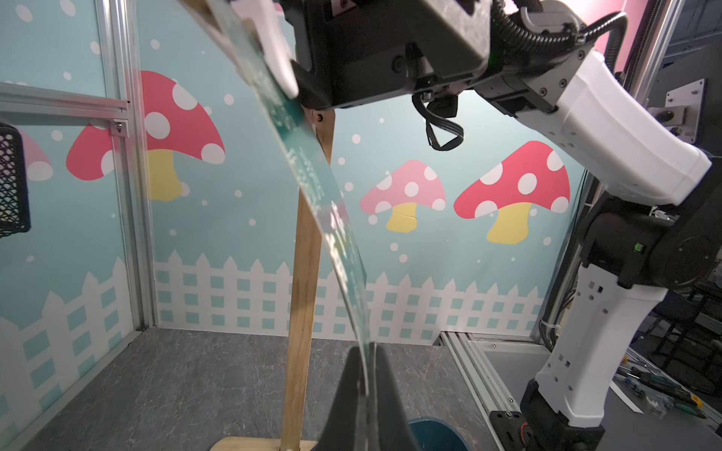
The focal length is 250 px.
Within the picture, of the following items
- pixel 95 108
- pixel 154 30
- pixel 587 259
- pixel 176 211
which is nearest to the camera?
pixel 587 259

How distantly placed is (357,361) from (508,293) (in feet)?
2.359

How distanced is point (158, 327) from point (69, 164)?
0.382 m

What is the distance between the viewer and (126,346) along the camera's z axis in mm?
520

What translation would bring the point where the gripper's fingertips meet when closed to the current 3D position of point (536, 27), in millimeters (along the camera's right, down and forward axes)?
(122, -178, 85)

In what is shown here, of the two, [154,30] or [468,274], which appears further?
[468,274]

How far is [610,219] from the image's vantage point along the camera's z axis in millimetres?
292

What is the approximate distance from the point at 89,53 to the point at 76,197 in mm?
222

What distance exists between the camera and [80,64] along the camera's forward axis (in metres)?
0.398

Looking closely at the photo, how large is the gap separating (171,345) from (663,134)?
806 mm

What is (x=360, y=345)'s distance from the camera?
0.271ft

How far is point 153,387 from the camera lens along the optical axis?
44.0 centimetres

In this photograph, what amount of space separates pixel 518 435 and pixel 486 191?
44.0 centimetres

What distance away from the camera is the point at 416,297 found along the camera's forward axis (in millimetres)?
650

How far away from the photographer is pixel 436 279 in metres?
0.640

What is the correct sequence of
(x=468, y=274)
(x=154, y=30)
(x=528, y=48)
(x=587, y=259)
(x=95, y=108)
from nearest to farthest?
(x=528, y=48) < (x=587, y=259) < (x=95, y=108) < (x=154, y=30) < (x=468, y=274)

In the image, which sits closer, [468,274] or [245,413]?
[245,413]

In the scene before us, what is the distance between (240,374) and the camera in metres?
0.486

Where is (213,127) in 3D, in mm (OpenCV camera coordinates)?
(-302, -170, 502)

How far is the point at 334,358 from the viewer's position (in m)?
0.552

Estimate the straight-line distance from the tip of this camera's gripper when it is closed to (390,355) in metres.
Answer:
0.554

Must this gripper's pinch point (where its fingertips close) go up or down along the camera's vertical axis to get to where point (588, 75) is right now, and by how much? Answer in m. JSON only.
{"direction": "up", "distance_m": 0.161}

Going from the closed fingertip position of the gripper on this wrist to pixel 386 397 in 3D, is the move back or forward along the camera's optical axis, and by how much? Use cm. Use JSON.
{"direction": "back", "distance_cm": 2.7}

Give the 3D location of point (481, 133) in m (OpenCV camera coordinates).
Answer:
(0.254, -0.174, 0.547)

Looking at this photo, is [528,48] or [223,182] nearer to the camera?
[528,48]

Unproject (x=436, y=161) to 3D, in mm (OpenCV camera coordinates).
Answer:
(159, -118, 556)

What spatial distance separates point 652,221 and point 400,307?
49.0cm
